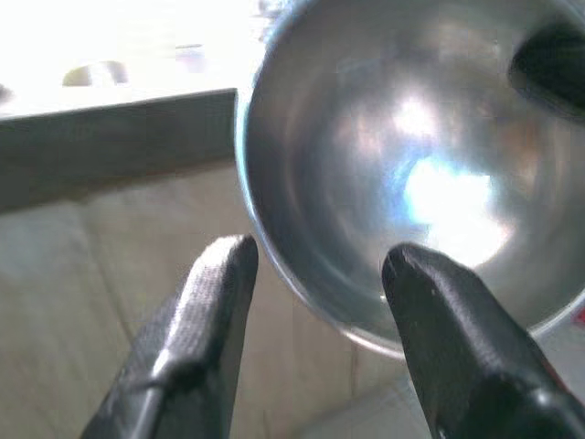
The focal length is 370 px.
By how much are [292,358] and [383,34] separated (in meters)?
0.693

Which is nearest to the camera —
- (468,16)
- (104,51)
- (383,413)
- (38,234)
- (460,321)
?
(460,321)

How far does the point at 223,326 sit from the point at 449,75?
0.149 meters

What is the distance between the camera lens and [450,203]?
16.6 centimetres

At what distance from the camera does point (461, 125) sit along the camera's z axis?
16.5 centimetres

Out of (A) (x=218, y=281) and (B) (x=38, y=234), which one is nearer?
(A) (x=218, y=281)

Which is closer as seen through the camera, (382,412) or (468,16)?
(468,16)

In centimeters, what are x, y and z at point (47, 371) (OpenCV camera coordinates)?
(-34.2, 20.8, 51.3)

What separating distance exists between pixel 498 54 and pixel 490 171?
1.89 inches

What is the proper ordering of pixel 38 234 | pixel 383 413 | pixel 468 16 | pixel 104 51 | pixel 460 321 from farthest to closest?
pixel 383 413
pixel 104 51
pixel 38 234
pixel 468 16
pixel 460 321

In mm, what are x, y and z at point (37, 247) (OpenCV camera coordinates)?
(-293, 30, 423)

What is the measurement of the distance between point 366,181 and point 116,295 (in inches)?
17.49

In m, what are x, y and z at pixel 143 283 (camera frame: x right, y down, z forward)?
(-0.206, 0.085, 0.507)

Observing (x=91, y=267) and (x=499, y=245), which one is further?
(x=91, y=267)

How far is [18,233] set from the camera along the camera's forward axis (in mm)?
406

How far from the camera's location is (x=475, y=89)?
0.162 m

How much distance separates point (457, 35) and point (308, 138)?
7.4 centimetres

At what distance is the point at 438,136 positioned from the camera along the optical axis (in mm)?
167

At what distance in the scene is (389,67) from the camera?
16.0 centimetres

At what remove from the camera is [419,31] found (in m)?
0.152

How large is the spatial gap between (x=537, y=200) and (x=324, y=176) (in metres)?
0.091

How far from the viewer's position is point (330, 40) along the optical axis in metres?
0.146

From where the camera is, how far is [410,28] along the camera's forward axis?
15.1cm
